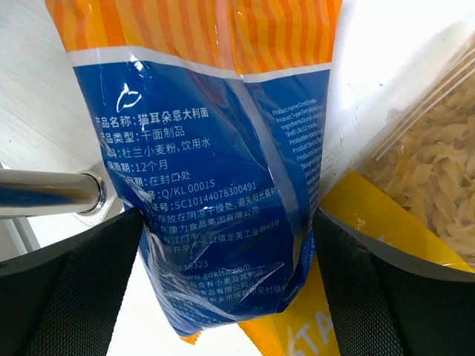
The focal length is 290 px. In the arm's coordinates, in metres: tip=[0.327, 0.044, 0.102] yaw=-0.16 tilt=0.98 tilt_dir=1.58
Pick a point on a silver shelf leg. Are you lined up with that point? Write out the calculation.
Silver shelf leg: at (52, 193)
Where the gripper would land if lowered vertically: (225, 213)
Offset right in the image ≈ -0.095 m
Offset up in the image ≈ 0.009 m
Image right, in the arm's axes = (cos(yaw), sin(yaw)) = (cos(-0.16), sin(-0.16)) = (0.987, -0.159)
Image up, in the arm's axes = (-sin(yaw), cos(yaw)) = (0.159, 0.987)
Move = offset right · image right + offset up · image up = -0.095 · (0.987, -0.159) + 0.009 · (0.159, 0.987) = (-0.092, 0.024) m
New position = tip + move = (0.327, 0.044) + (-0.092, 0.024) = (0.235, 0.068) m
Distance to move = √((-0.092)² + 0.024²) = 0.095 m
Lined up (within 0.02 m)? 0.095 ≥ 0.02, so no
